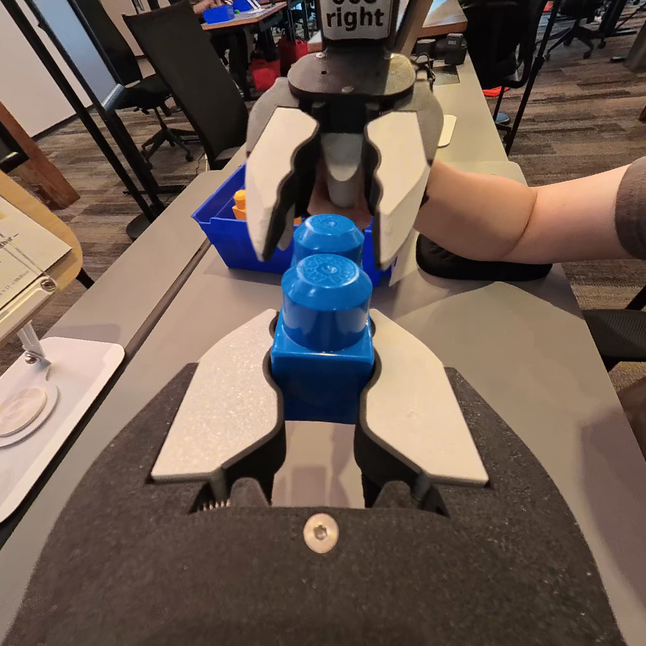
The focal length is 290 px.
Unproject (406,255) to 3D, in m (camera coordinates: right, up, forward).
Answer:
(0.137, 0.108, 0.473)

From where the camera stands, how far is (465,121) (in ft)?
2.814

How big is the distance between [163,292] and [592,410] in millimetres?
589

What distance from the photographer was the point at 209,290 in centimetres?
47.5

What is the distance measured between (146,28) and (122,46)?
2.166m

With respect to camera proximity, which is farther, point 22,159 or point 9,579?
point 22,159

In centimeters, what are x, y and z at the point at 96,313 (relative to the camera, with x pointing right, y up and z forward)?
(-36.7, 1.4, 47.1)

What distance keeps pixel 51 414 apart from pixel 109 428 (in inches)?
3.35

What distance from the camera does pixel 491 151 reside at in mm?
725

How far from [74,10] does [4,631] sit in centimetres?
114.6

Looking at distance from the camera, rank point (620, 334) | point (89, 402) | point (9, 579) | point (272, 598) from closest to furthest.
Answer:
point (272, 598)
point (9, 579)
point (89, 402)
point (620, 334)

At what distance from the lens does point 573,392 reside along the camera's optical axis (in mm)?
302

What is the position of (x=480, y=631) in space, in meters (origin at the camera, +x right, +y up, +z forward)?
(0.022, -0.043, 0.038)

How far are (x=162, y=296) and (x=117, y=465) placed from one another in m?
0.475

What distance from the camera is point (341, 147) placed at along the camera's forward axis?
18.3 cm

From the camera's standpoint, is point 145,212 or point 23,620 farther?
point 145,212

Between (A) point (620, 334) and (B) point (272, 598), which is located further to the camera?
(A) point (620, 334)

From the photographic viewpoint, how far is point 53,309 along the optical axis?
162.9cm

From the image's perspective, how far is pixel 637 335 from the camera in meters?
0.450

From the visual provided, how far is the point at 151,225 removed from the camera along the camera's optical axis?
2.075 ft

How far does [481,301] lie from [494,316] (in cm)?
3.0

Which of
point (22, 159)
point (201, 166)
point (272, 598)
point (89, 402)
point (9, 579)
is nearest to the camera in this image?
point (272, 598)

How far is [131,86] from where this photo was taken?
8.240 feet
